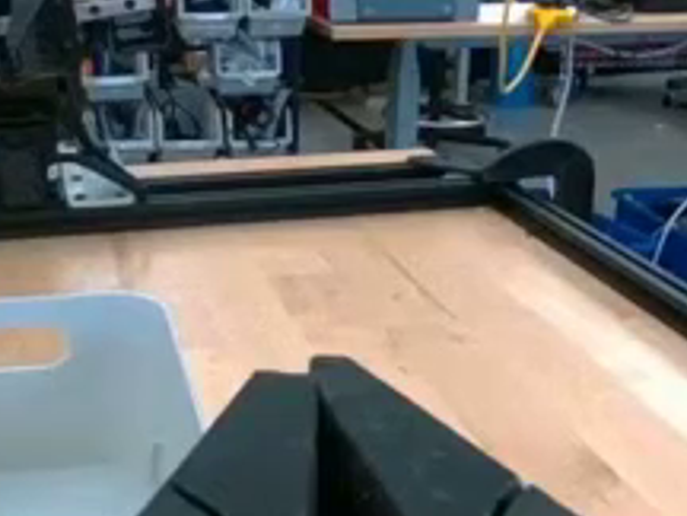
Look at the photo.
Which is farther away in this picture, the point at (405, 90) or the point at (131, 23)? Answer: That's the point at (405, 90).
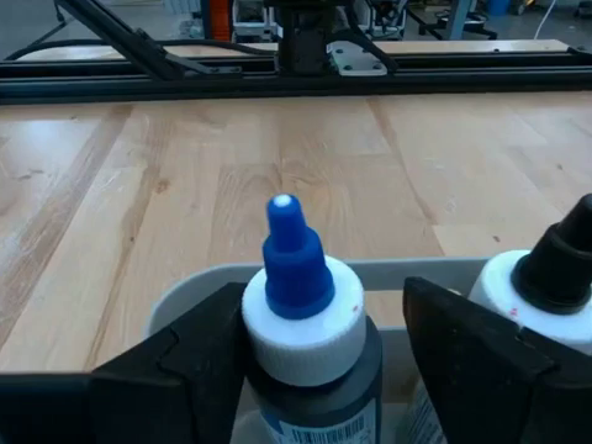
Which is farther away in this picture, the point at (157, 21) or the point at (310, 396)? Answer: That's the point at (157, 21).
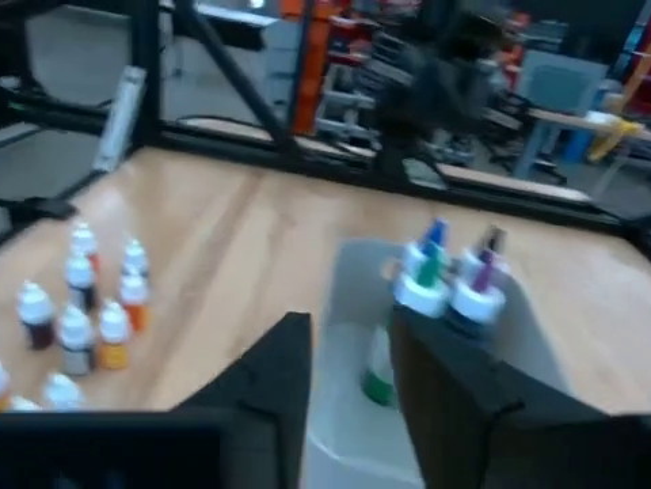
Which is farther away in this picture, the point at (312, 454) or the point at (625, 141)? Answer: That's the point at (625, 141).
